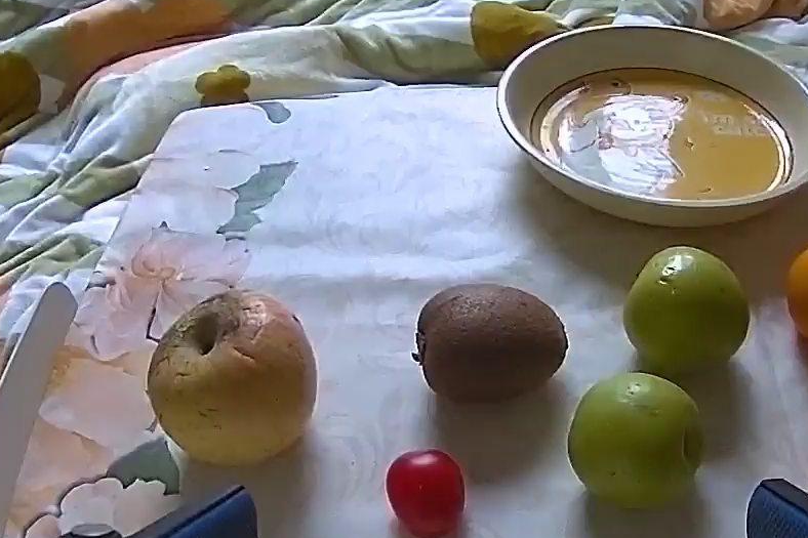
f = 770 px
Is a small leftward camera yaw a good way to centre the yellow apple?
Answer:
yes
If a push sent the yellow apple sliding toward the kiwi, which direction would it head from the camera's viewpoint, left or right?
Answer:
right
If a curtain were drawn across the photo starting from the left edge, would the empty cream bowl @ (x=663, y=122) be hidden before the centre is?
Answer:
no
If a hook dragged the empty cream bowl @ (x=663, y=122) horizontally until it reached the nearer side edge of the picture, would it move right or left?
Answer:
right
